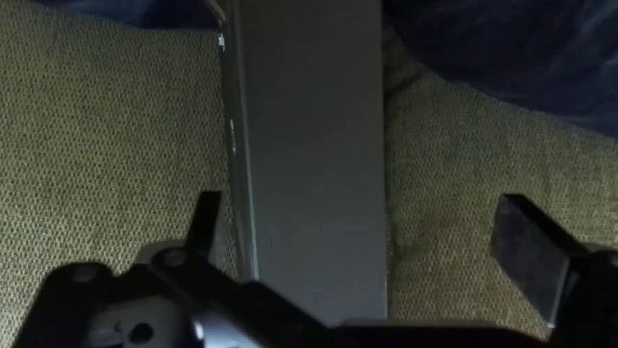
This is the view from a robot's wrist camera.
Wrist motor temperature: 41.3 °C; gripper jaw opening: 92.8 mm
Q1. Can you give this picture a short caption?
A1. Gripper above a long dark object on woven fabric

Q2. how far away is the spot at (x=208, y=280) from the camera in this shot
Measure in mm. Just the number.
A2. 104

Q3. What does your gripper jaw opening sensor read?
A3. 92.8 mm

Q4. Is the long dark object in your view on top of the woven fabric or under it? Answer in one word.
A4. On

Q5. Next: depth of the spot at (x=527, y=146) minus depth of the long black box at (x=314, y=133). Measure in mm. Just the number.
A5. 139

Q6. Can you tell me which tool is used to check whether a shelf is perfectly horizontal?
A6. A spirit level

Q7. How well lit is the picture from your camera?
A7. It is rather dim, with the gripper parts and dark cloth in deep shadow.

